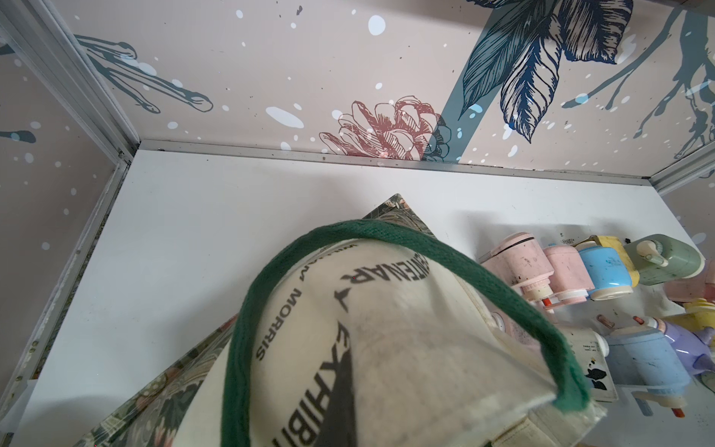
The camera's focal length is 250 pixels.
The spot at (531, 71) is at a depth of 41.2 cm.
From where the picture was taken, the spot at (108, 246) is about 34.0 cm away.
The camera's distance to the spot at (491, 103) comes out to 45.3 cm.
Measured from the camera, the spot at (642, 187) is 61.8 cm away.
